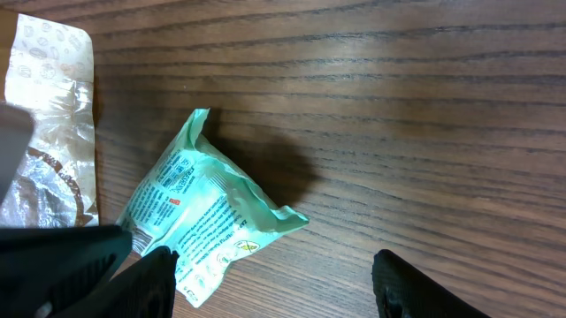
Sorting detections by x ascending, would the barcode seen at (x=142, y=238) come after or before an object sitting exactly at the image centre? -> Before.
To tow the barcode toward the nearer side edge of the picture, do you pull it right? -> No.
